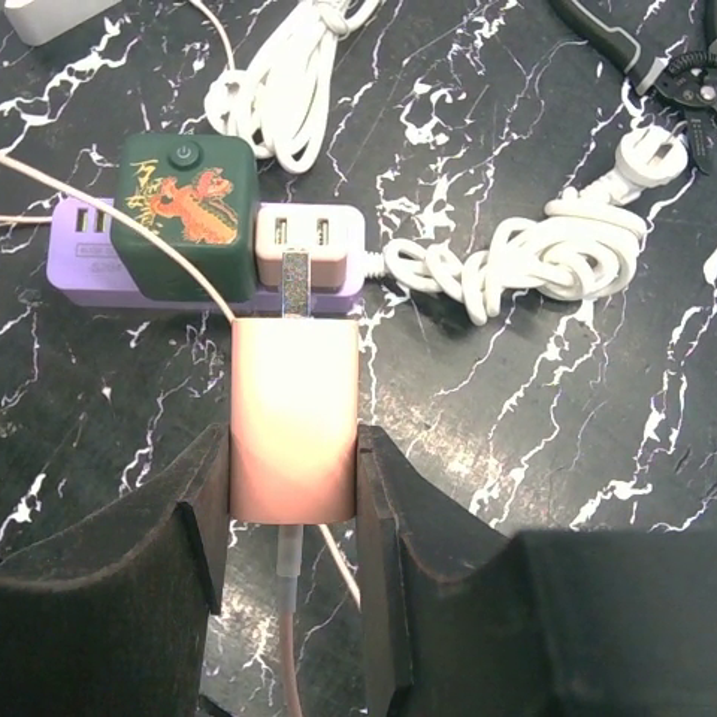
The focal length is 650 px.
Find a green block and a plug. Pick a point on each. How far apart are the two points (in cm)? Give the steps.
Green block: at (188, 172), depth ≈ 26.8 cm
Plug: at (315, 227), depth ≈ 28.0 cm
Difference across the image ≈ 5.6 cm
Depth difference = 28.0 - 26.8 = 1.2 cm
Total distance = √(difference across the image² + depth difference²) = √(5.6² + 1.2²) = 5.7 cm
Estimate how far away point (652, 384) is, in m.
0.349
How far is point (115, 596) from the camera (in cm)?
6.3
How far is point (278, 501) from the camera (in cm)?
12.9
